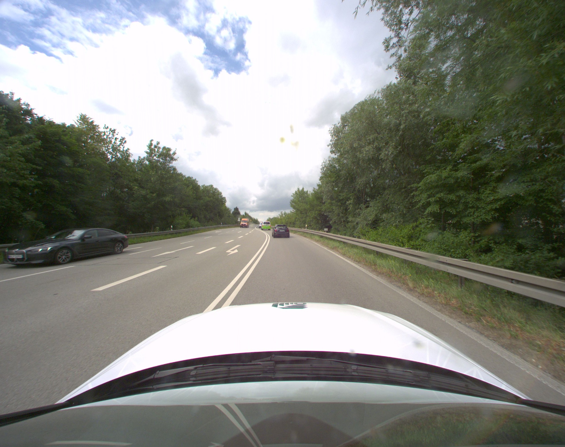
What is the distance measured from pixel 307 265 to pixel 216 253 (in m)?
5.60

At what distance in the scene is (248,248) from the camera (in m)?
13.2

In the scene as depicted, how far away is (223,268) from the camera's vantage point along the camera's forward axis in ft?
23.2

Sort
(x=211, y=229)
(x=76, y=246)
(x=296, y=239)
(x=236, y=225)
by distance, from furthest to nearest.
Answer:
(x=236, y=225) → (x=211, y=229) → (x=296, y=239) → (x=76, y=246)

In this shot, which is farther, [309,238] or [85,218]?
[85,218]

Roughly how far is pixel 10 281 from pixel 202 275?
546 cm

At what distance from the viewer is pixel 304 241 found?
17.1 meters

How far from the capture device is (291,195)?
42.4 m

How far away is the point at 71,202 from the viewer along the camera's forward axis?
18802 mm

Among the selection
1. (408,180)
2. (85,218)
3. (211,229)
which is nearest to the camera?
(408,180)

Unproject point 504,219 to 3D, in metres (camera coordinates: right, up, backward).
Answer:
(13.55, 0.17, -13.12)

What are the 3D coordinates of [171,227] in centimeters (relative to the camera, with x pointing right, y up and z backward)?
(-1531, -65, -2820)

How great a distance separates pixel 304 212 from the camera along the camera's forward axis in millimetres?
35766

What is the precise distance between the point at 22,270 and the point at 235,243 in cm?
1027

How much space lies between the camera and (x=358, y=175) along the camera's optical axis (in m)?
20.3

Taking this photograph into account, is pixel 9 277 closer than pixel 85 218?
Yes

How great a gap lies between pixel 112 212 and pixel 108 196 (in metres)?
2.80

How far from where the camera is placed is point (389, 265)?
21.4 ft

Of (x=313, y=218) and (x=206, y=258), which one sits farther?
(x=313, y=218)

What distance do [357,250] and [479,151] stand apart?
19.6 ft

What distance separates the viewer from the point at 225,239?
20.5m

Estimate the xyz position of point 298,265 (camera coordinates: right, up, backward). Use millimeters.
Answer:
(410, -1524, -7512)

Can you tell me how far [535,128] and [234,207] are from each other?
3062 inches
